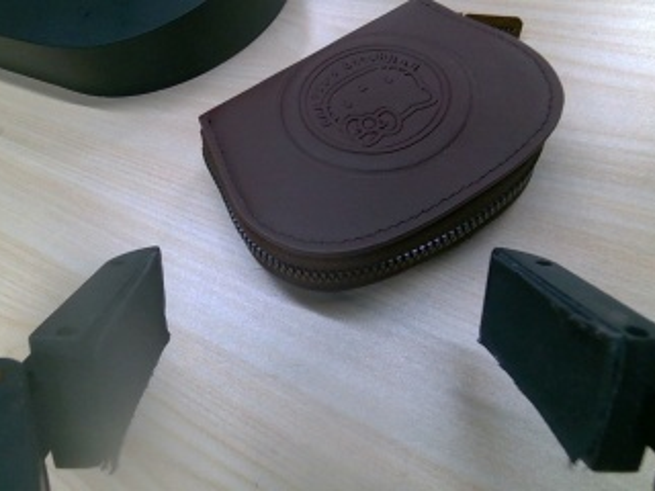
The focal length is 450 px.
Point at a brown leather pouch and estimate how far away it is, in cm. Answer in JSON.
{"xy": [373, 150], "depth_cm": 13.3}
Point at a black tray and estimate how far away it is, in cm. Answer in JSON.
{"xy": [111, 48], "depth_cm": 19.0}
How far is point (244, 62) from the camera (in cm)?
20.8
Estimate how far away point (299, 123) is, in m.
0.144
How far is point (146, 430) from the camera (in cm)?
13.6
